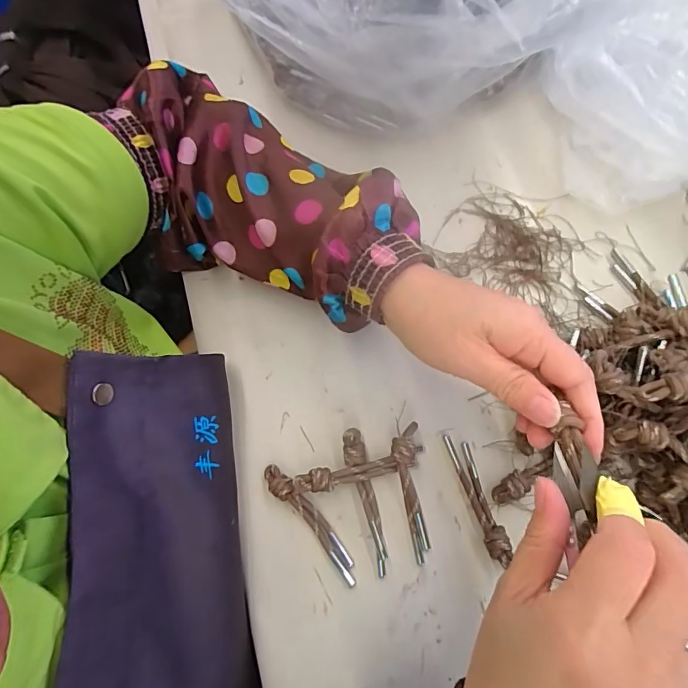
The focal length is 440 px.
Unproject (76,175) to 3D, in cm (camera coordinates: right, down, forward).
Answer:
(-15.4, -9.8, 25.2)

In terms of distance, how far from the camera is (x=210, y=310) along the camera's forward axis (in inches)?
13.94

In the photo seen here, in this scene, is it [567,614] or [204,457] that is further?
[204,457]

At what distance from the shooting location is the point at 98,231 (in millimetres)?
270

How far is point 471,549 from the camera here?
282mm

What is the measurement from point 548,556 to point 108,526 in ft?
0.677

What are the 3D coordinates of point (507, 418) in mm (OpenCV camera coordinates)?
(115, 52, 306)

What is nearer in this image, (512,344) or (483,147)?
(512,344)

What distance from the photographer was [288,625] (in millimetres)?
275

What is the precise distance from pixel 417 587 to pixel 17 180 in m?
0.327

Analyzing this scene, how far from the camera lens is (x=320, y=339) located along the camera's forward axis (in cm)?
34.1

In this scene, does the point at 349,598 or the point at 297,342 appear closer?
the point at 349,598

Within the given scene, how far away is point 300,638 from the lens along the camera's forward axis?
273mm

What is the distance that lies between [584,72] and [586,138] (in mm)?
50

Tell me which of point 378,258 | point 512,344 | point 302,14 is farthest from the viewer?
point 302,14

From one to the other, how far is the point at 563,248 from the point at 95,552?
0.364m

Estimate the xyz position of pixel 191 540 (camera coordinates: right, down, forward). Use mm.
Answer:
(-87, 113, 250)

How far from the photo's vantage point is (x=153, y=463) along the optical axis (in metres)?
0.251

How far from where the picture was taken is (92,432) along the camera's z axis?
229 mm

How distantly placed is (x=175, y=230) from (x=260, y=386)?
0.424ft

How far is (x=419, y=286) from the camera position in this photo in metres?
0.234

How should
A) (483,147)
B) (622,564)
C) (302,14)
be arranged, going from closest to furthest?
(622,564) → (302,14) → (483,147)
